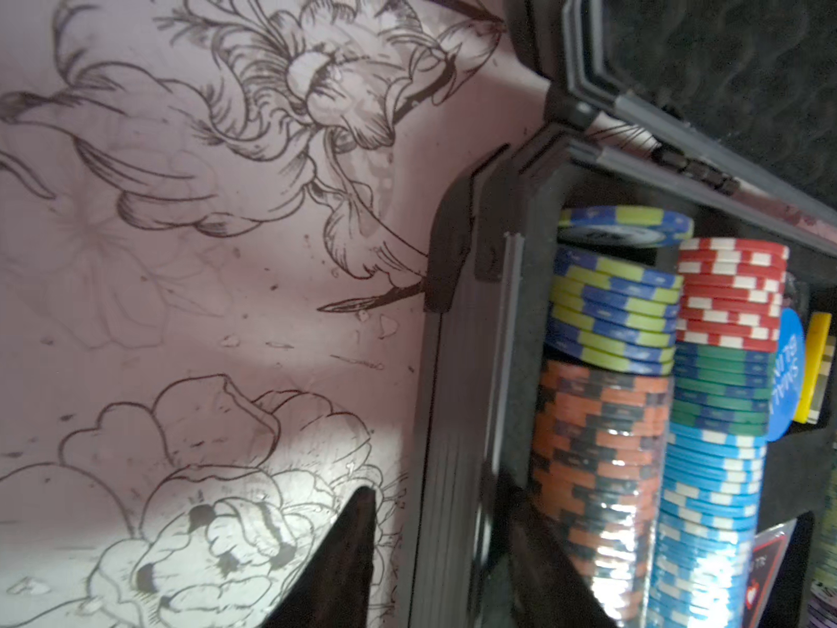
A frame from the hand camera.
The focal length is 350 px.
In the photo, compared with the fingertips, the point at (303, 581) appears lower.
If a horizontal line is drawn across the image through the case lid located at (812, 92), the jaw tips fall below it.
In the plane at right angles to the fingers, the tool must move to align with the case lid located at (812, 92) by 0.127 m right and 0.095 m up.
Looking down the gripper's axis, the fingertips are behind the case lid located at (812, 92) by 0.076 m.
